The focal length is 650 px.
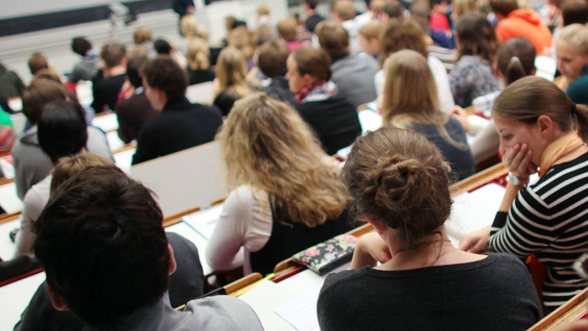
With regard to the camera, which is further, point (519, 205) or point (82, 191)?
point (519, 205)

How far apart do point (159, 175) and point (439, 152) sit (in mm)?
1965

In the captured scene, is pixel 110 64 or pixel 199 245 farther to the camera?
pixel 110 64

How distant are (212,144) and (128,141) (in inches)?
50.7

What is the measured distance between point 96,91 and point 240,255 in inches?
138

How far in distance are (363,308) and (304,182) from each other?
3.29 ft

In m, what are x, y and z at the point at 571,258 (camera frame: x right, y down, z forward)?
(0.77, 0.26, 1.72)

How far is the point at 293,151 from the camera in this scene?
2.35 m

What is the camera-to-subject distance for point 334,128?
11.3ft

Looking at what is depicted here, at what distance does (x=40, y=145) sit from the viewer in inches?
116

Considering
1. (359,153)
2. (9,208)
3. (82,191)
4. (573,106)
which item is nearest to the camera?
(82,191)

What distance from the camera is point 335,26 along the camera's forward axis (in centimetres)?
469

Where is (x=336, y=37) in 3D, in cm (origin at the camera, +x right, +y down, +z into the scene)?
(31, -91, 466)

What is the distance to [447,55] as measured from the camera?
504cm

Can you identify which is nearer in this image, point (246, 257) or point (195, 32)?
point (246, 257)

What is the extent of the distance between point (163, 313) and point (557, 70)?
327 centimetres

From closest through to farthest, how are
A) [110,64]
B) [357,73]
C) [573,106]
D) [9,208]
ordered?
[573,106] < [9,208] < [357,73] < [110,64]

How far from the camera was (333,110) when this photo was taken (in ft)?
11.3

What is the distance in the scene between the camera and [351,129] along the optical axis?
3.50 meters

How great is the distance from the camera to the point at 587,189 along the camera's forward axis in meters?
1.66

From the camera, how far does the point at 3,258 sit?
9.30 ft

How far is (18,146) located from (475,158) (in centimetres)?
221

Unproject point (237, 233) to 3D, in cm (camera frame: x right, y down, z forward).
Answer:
(-19, 24, 229)
